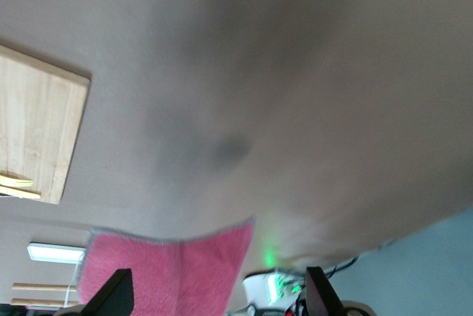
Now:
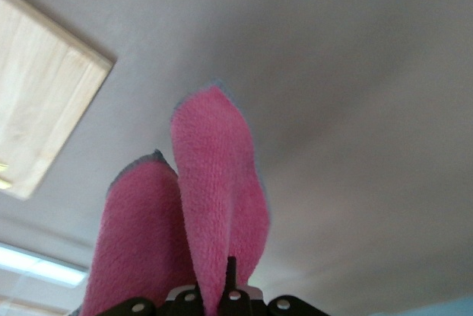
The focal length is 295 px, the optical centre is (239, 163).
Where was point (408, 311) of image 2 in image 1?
[418, 231]
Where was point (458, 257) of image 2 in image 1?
[448, 175]
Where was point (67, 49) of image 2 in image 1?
[49, 76]
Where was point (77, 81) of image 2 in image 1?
[65, 100]
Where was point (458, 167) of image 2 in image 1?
[418, 96]
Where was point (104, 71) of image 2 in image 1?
[84, 87]
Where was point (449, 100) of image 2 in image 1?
[388, 40]
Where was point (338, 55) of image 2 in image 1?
[275, 26]
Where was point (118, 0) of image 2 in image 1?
[76, 27]
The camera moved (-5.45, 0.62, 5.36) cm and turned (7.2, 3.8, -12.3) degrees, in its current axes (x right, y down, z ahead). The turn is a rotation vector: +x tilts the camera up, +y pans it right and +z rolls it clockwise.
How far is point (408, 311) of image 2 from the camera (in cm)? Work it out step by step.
Same point in image 1: (418, 231)
Lens distortion: small
Without the rotation = (418, 231) rotated by (-7.2, -3.8, 12.3) degrees = (377, 303)
Parallax in x = 377 - 408 = -31 px
Pixels from centre = 377 - 239 = 138 px
Depth = (focal length · move right - pixels from centre · move ahead) / parallax = (295 · (-5.45) - 138 · 5.36) / (-31) = (-1607.75 - 739.68) / (-31) = -2347.43 / (-31) = 75.7 cm
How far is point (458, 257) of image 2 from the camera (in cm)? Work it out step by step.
Same point in image 1: (448, 175)
Lens distortion: small
Without the rotation = (448, 175) rotated by (-7.2, -3.8, 12.3) degrees = (413, 253)
Parallax in x = 413 - 458 = -45 px
Pixels from centre = 413 - 239 = 174 px
Depth = (focal length · move right - pixels from centre · move ahead) / parallax = (295 · (-5.45) - 174 · 5.36) / (-45) = (-1607.75 - 932.64) / (-45) = -2540.39 / (-45) = 56.5 cm
